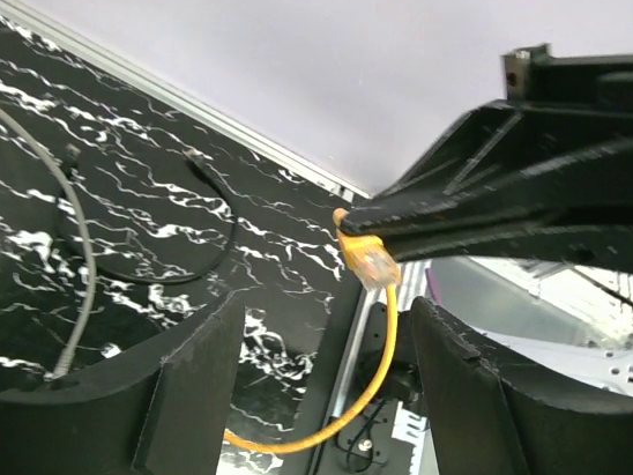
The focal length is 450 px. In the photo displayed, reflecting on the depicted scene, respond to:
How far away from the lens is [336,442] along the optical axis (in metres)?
0.523

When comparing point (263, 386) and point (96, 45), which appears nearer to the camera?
point (263, 386)

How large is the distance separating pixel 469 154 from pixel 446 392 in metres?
0.113

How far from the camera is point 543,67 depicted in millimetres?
173

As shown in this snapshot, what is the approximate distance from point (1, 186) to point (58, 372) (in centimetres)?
22.1

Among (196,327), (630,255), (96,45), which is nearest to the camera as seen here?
(196,327)

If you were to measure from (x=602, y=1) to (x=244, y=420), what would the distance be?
1.903ft

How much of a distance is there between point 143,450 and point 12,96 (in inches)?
24.85

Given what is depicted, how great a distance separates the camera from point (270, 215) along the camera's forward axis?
2.069 feet

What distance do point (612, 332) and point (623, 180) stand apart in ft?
2.736

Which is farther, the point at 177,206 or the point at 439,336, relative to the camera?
the point at 177,206

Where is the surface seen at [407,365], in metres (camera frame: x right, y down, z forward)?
(0.093, 0.132, 0.457)

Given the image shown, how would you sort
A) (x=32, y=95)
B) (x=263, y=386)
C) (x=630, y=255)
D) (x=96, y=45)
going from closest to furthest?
(x=630, y=255)
(x=263, y=386)
(x=32, y=95)
(x=96, y=45)

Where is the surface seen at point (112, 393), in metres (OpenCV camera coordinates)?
(-0.030, 0.023, 0.067)

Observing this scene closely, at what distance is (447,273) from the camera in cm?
71.3

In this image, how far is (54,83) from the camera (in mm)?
592

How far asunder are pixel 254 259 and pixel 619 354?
1.351 ft

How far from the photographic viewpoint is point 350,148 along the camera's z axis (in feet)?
2.304

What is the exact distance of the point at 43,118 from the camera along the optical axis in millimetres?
565

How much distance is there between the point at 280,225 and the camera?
629 millimetres

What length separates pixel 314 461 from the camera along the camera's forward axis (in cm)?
51.1

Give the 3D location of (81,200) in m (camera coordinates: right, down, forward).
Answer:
(-0.277, -0.043, 0.539)
